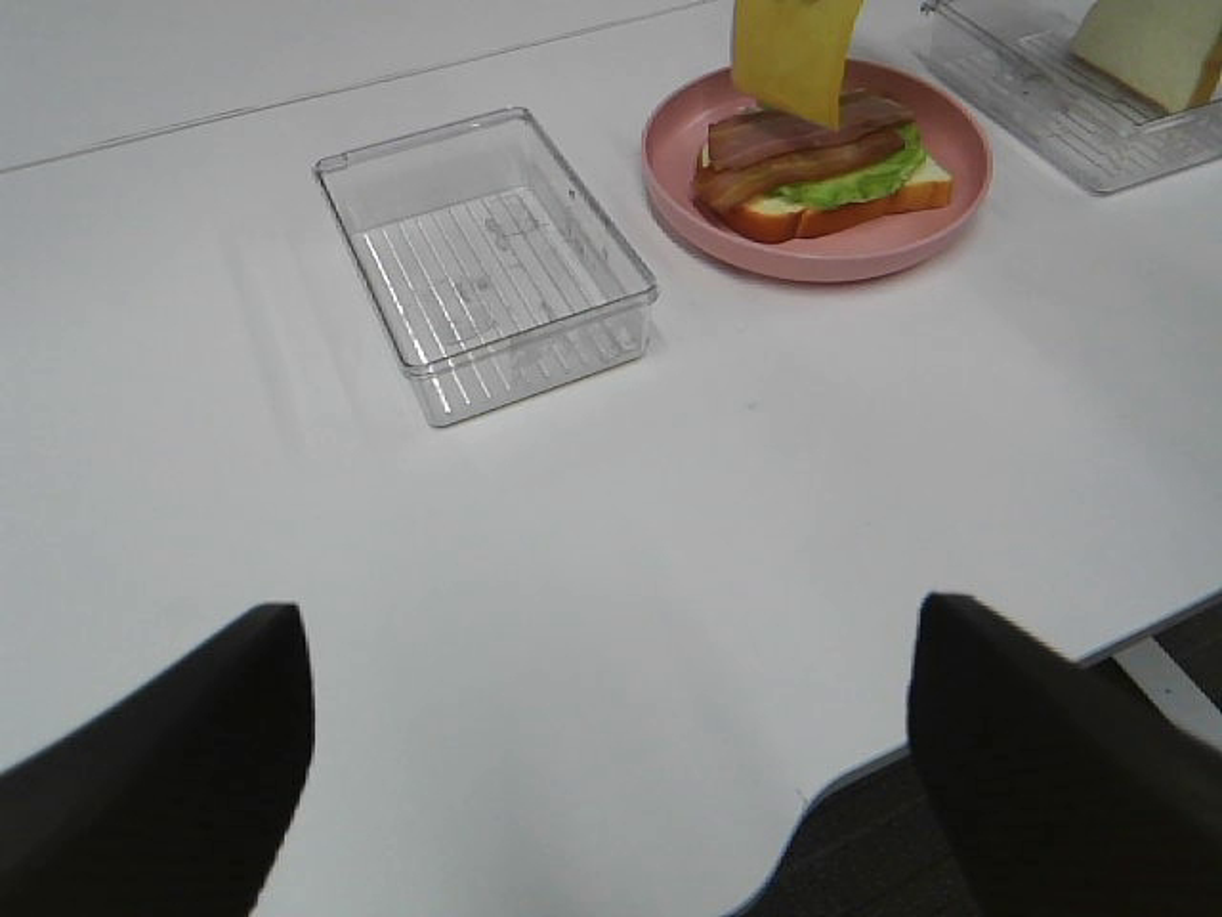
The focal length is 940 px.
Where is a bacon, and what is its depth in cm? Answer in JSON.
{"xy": [749, 138], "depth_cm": 55.2}
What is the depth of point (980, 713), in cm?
10.2
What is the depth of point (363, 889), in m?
0.335
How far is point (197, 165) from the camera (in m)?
0.633
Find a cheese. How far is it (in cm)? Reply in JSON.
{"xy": [791, 42], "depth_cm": 51.2}
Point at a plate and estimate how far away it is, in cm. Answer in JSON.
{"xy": [892, 243], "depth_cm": 54.9}
